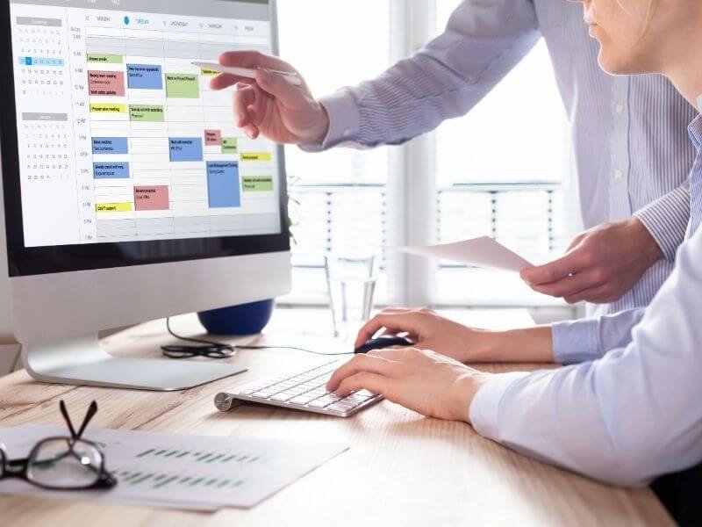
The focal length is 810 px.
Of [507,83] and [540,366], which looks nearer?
[540,366]

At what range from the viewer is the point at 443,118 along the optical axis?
1.98 metres

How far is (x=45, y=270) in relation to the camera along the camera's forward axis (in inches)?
44.6

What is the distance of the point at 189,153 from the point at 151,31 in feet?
0.67

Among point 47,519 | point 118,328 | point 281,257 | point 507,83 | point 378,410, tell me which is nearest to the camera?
point 47,519

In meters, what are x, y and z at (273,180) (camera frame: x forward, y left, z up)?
(1.55, 0.15, 0.16)

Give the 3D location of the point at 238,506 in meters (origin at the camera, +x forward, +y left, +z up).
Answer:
(0.68, 0.09, -0.20)

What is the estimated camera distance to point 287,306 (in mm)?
3109

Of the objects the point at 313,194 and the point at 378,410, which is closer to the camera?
the point at 378,410

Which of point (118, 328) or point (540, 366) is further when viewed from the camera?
point (118, 328)

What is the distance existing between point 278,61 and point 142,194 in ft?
1.23

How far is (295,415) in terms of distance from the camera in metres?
1.00

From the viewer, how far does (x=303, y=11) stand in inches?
124

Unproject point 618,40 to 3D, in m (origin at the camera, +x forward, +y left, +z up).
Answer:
(1.21, -0.40, 0.33)

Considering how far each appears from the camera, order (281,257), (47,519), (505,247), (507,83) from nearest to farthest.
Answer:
1. (47,519)
2. (505,247)
3. (281,257)
4. (507,83)

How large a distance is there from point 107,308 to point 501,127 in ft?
7.20

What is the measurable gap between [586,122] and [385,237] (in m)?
1.48

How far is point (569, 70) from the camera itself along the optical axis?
178 cm

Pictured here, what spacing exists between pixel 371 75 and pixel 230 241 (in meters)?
1.82

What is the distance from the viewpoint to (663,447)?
73 cm

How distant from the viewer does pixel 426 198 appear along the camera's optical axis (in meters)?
3.11

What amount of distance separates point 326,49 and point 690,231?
7.21 ft

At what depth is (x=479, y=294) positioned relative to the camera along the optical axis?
314cm
